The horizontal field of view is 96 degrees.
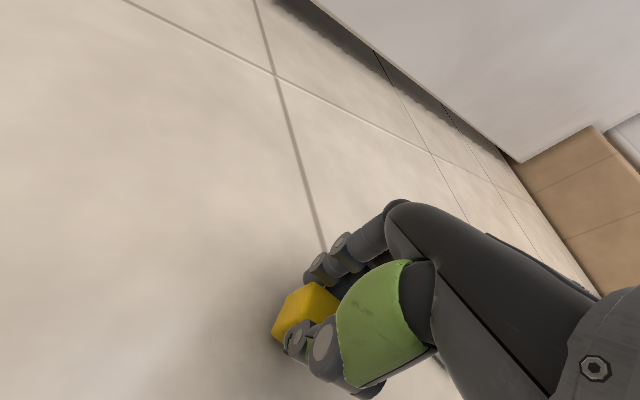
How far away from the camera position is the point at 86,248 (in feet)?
0.471

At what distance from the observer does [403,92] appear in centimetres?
76.2

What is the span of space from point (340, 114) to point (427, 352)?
384mm

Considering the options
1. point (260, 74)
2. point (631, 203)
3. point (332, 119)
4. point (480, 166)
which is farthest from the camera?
point (631, 203)

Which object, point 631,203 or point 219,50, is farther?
point 631,203

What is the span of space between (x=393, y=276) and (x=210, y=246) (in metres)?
0.136

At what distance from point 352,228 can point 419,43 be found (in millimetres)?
515

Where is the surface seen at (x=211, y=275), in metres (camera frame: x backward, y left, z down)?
(-0.177, 0.067, 0.046)

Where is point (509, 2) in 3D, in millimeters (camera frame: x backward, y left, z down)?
(-586, -385, -401)

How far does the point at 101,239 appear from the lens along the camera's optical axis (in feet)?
0.491

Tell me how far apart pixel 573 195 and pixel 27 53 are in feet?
5.123

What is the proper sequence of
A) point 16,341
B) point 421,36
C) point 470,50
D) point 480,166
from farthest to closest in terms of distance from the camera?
1. point 480,166
2. point 470,50
3. point 421,36
4. point 16,341

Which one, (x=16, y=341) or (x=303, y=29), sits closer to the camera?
(x=16, y=341)

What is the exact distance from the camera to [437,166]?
1.993 feet

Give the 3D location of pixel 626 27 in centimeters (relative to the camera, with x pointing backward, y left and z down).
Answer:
(-73.5, -78.1, -44.0)

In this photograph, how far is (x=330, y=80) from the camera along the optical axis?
1.550ft

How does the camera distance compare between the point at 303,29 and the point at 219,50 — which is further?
the point at 303,29

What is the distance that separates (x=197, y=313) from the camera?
0.161 metres

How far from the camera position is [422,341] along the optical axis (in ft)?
0.291

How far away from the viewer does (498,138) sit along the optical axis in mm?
1061

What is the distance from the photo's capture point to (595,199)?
1118mm

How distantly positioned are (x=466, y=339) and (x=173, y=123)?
9.05 inches

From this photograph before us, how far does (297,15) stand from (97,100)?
0.457 meters
